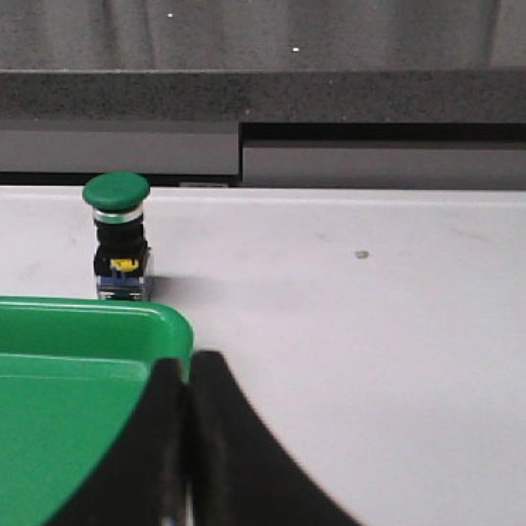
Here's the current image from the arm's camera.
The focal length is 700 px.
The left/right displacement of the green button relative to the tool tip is forty-two millimetres to the left.
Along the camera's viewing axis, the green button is three hundred ninety-one millimetres out.
